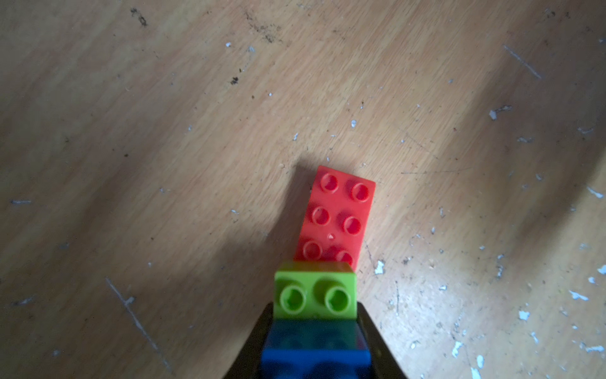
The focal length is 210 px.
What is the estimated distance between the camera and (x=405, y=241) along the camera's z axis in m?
0.127

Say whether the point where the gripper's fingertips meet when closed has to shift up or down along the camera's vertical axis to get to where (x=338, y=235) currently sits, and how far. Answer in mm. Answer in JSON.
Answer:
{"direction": "up", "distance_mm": 30}

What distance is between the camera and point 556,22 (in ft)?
0.485

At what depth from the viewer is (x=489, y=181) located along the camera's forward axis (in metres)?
0.134

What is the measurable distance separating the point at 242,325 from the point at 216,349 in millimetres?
18

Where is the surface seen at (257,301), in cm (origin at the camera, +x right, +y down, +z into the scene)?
(-2.9, 5.8, 11.9)

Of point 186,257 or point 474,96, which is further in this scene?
point 474,96

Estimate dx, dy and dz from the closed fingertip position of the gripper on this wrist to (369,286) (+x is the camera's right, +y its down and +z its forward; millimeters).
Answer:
(35, 1, 28)

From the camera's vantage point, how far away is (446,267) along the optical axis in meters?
0.127

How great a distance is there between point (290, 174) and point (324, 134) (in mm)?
31

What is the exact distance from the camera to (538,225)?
0.134 metres

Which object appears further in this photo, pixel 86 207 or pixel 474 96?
pixel 474 96

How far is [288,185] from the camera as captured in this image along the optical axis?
0.126 m

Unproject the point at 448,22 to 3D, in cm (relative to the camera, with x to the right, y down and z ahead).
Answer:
(9.3, -10.6, 14.2)

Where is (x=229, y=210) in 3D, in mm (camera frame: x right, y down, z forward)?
(-46, 10, 122)

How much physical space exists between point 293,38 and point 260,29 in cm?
2.1

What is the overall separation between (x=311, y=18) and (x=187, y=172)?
118 mm

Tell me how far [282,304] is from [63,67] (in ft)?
0.578

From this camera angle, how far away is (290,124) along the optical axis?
12.9 cm

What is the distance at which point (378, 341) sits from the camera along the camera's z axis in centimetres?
7.1

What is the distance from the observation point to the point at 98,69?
0.124m

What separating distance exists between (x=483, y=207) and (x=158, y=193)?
0.194 m

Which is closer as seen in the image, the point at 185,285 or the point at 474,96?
the point at 185,285

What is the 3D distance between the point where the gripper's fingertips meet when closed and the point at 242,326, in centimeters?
4.8

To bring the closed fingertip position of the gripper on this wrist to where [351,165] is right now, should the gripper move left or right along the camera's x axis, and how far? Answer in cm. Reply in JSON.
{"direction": "right", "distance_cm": 2.5}
